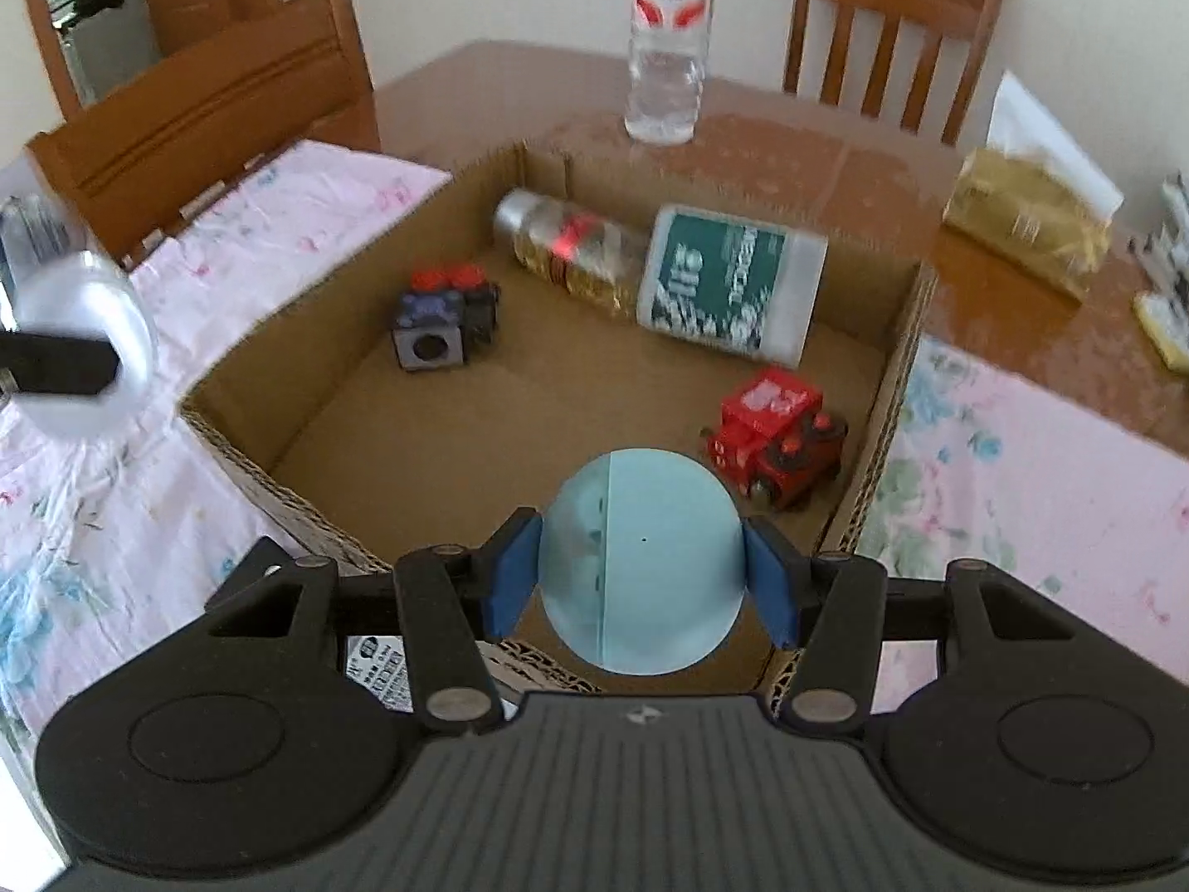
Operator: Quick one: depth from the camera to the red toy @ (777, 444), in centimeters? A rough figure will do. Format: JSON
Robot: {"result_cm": 24}
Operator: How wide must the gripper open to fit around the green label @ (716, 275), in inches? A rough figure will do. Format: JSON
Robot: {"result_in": 2}
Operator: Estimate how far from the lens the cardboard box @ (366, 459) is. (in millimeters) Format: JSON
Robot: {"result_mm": 266}
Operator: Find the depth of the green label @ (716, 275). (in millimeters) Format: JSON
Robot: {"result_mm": 285}
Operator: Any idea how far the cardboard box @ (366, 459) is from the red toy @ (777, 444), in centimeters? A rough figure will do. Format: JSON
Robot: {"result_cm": 18}
